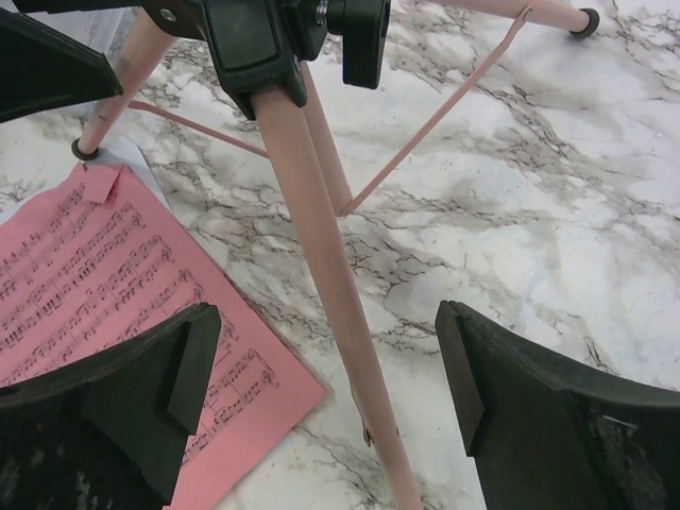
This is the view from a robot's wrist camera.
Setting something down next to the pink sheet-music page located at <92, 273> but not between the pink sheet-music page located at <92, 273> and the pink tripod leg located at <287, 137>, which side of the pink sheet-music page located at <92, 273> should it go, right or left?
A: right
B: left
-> B: left
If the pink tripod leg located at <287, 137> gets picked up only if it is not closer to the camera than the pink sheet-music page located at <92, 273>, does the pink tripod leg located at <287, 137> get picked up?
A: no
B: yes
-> A: no
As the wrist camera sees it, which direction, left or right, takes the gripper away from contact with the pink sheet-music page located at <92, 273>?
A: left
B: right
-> B: right
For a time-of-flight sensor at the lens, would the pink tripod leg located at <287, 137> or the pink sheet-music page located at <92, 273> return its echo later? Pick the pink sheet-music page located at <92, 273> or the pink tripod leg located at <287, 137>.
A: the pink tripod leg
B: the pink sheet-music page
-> B: the pink sheet-music page
